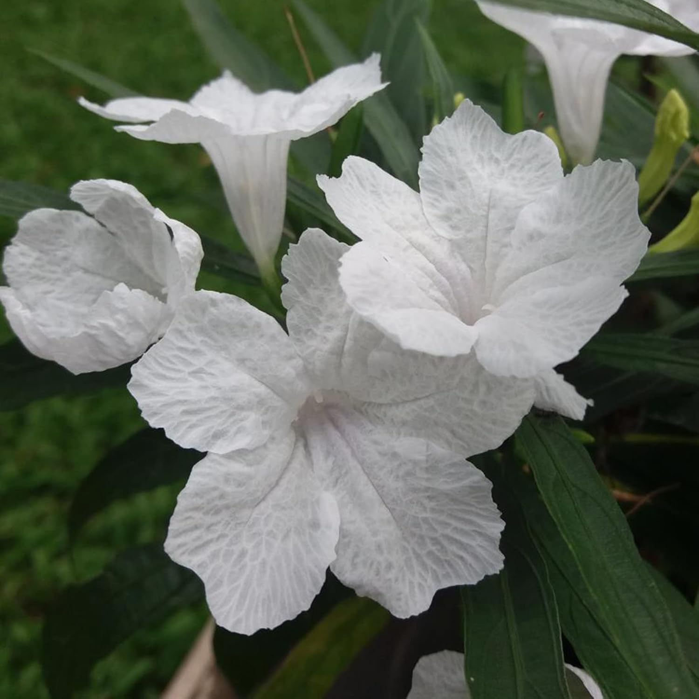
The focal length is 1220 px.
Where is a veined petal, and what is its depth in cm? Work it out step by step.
Location: (402, 511)
Edge pixels: (314, 413), (467, 583)
Apparent size = sqrt((467 - 314)^2 + (583 - 413)^2) = 229 px
Real size ≈ 2.7 cm
Depth = focal length * real size / apparent size = 1220 * 2.7 / 229 = 14.4 cm
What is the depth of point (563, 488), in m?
0.154
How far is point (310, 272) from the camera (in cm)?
14.2
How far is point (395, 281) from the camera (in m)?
0.137
